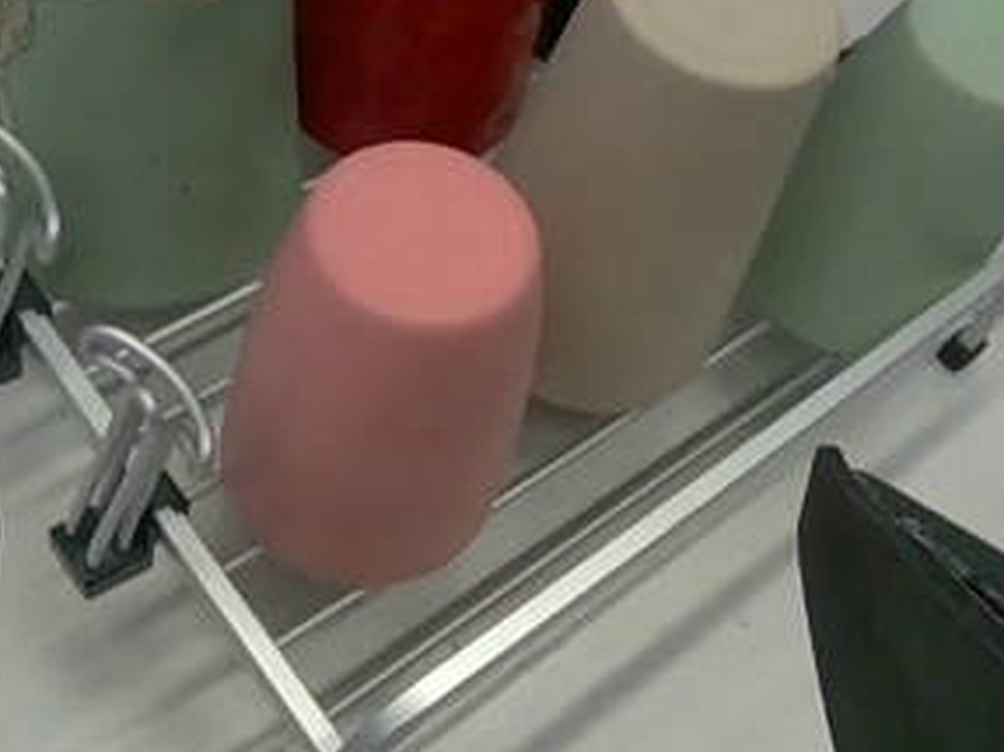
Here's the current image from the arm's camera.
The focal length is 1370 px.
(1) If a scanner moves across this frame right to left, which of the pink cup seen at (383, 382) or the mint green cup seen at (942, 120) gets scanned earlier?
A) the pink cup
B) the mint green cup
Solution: B)
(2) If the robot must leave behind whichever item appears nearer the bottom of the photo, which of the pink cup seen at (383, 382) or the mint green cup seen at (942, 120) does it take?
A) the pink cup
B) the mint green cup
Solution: B)
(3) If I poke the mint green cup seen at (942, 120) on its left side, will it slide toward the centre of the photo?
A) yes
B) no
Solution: B)
